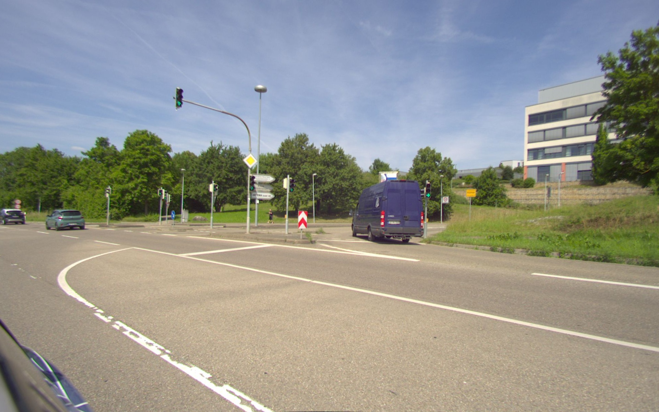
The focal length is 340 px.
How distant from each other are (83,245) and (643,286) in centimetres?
1802

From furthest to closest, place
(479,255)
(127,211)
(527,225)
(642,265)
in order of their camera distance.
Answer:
(127,211) → (527,225) → (479,255) → (642,265)

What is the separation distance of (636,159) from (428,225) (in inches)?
832

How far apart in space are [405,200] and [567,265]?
21.2ft

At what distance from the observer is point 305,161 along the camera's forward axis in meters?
51.8

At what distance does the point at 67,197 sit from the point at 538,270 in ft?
205

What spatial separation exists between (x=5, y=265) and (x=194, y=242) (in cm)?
716

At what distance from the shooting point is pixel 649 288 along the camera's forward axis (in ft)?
19.9

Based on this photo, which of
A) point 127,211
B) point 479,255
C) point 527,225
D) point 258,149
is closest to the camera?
point 479,255

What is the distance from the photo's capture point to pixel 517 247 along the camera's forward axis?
11.6m

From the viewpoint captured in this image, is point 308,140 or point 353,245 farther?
point 308,140

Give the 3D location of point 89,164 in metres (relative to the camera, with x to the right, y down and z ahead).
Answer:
(-37.22, -6.15, 54.25)

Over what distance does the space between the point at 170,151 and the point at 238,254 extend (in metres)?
54.8

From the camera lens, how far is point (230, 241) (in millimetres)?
16206

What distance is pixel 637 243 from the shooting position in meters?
10.7

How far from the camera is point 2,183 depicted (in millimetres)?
69377

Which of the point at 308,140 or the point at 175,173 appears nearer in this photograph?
the point at 308,140

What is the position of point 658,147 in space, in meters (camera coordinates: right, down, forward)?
(22.54, -3.77, 23.10)

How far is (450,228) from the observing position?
22837 millimetres

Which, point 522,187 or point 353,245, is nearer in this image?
point 353,245

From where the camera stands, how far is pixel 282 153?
5296cm

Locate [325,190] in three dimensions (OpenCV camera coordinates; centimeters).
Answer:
(13, -196, 4776)

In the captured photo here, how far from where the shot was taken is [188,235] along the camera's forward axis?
21226 mm
